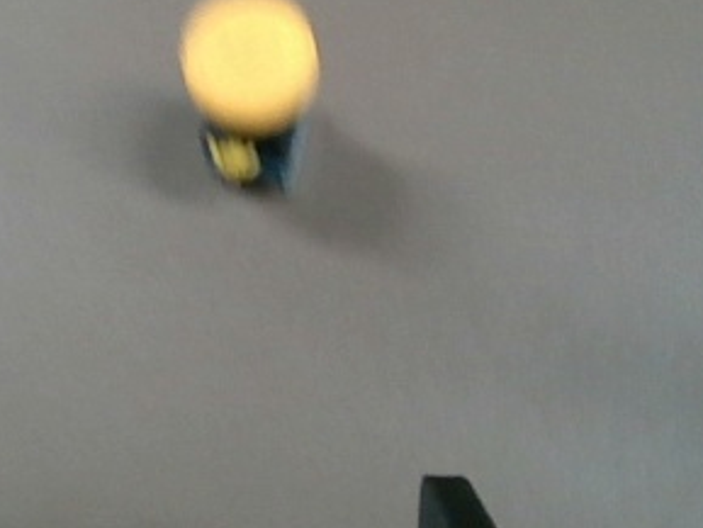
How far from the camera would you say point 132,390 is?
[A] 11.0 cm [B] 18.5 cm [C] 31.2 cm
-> C
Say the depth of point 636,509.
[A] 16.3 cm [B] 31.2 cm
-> B
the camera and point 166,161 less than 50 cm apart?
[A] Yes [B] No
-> A
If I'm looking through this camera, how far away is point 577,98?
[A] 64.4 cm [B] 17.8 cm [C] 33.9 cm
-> C
